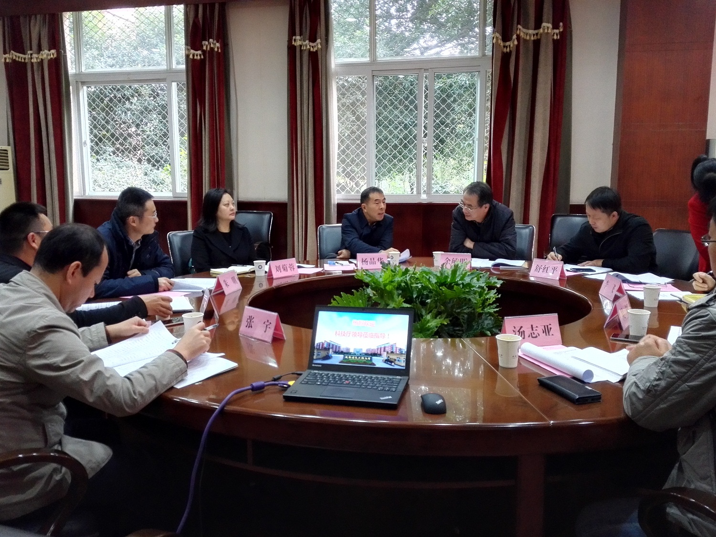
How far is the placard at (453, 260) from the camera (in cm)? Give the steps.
Edges: (440, 259), (471, 261)
Physical size ≈ 20.8 cm
Size in the image = √((471 − 440)² + (261 − 259)²) = 31 px
Focal length ≈ 600 px
Distance from the camera = focal length × physical size ÷ size in the image = 600 × 20.8 ÷ 31 = 402.6 cm
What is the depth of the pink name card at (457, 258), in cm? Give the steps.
Edges: (440, 260), (471, 261)
Physical size ≈ 20.8 cm
Size in the image = √((471 − 440)² + (261 − 260)²) = 31 px
Distance from the camera = focal length × physical size ÷ size in the image = 600 × 20.8 ÷ 31 = 402.6 cm
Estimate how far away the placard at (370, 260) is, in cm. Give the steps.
Edges: (356, 260), (387, 260)
Physical size ≈ 20.9 cm
Size in the image = 387 − 356 = 31 px
Distance from the camera = focal length × physical size ÷ size in the image = 600 × 20.9 ÷ 31 = 404.5 cm
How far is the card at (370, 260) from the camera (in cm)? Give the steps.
Edges: (356, 260), (387, 259)
Physical size ≈ 21.1 cm
Size in the image = √((387 − 356)² + (260 − 259)²) = 31 px
Distance from the camera = focal length × physical size ÷ size in the image = 600 × 21.1 ÷ 31 = 408.4 cm
